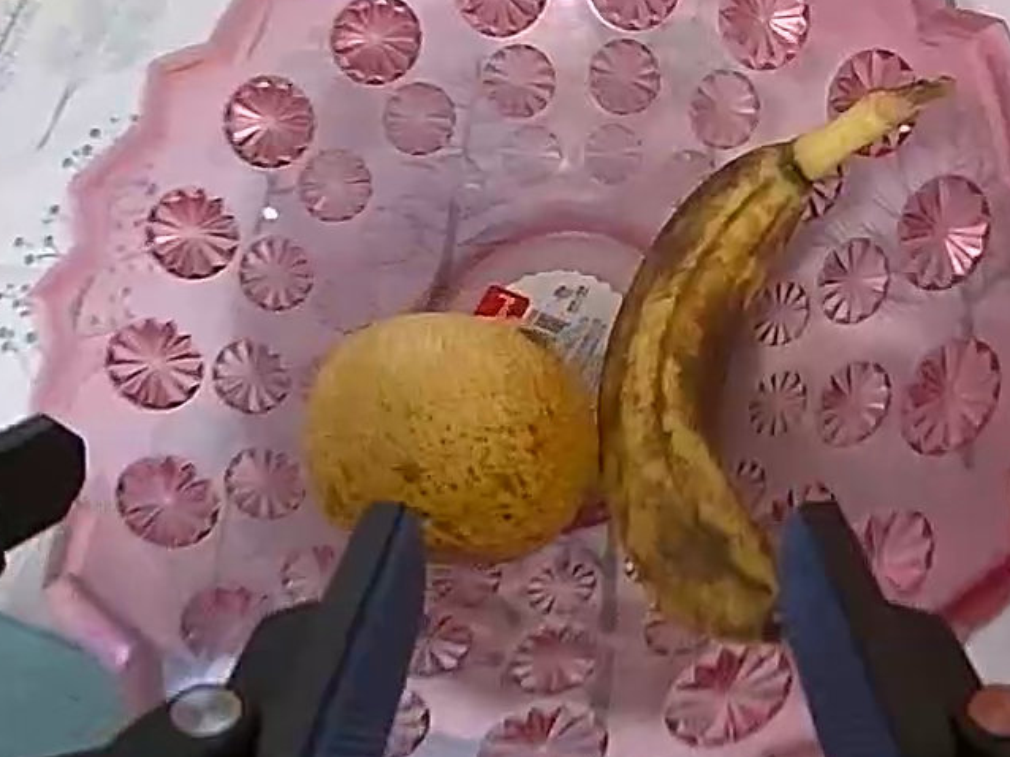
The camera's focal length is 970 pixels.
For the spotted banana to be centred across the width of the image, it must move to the left.
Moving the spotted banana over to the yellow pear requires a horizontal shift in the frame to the left.
